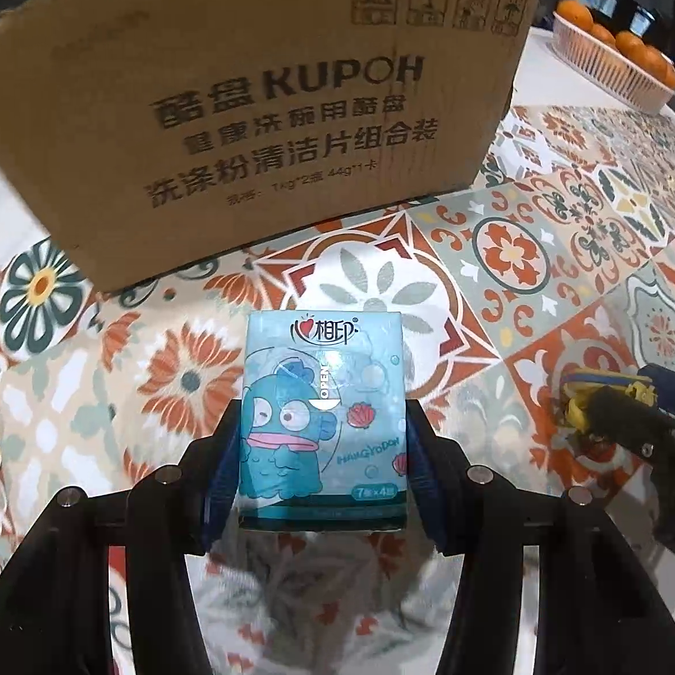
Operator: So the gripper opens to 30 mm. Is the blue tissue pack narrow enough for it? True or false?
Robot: False
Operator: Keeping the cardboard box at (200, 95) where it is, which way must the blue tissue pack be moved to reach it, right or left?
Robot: Left
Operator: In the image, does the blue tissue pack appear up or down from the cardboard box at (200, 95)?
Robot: Down
